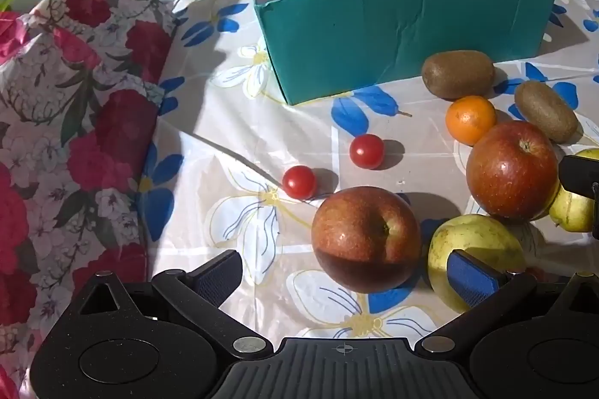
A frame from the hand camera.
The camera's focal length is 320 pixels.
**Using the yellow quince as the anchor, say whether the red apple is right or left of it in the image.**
left

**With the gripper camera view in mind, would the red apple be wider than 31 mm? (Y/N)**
Y.

